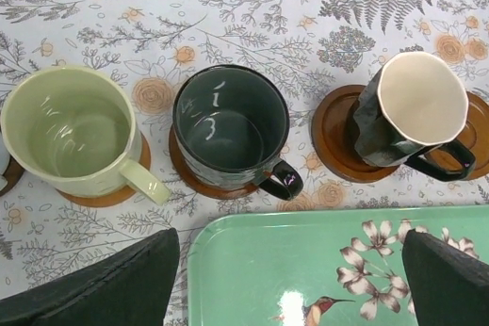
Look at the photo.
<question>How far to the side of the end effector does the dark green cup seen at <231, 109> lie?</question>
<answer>left by 6.1 cm</answer>
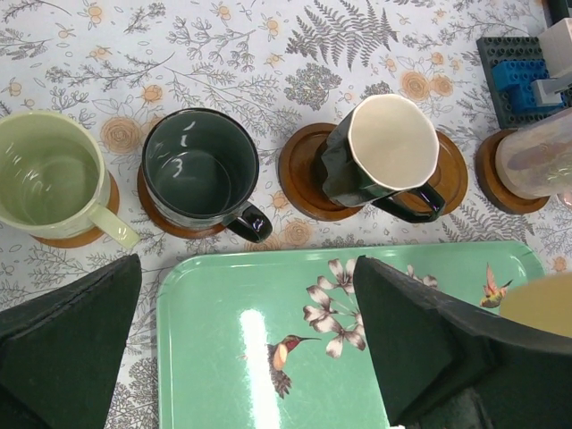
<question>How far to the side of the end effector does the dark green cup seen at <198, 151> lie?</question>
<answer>left by 5.1 cm</answer>
